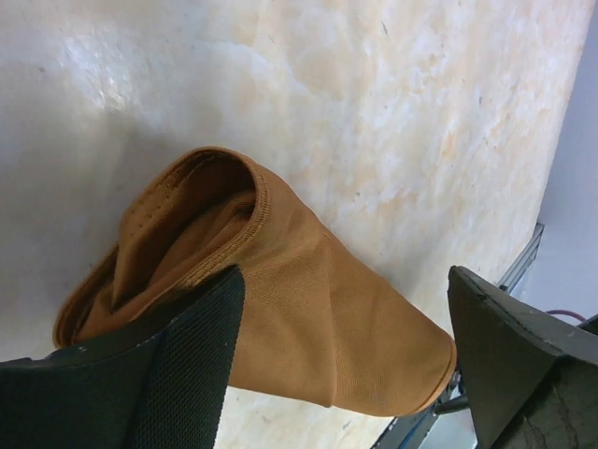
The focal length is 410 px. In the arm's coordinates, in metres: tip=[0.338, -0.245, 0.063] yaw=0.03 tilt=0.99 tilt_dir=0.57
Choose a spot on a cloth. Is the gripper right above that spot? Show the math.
Cloth: pixel (340, 346)
Where the gripper would land: (289, 253)
Offset right in the image ≈ 0.041 m
Offset up in the image ≈ -0.080 m
Image right, in the arm's axes = (cos(yaw), sin(yaw)) = (cos(0.03), sin(0.03)) = (1.000, 0.030)
Image up, in the arm's axes = (-sin(yaw), cos(yaw)) = (-0.030, 1.000)
Move = offset right * image right + offset up * image up = 0.041 * (1.000, 0.030) + (-0.080) * (-0.030, 1.000) = (0.043, -0.079) m
Target = tip + move = (0.338, -0.245) + (0.043, -0.079) = (0.381, -0.324) m
Distance to move = sqrt(0.043^2 + (-0.079)^2) = 0.090 m
Lined up (within 0.02 m)? 0.090 >= 0.02, so no
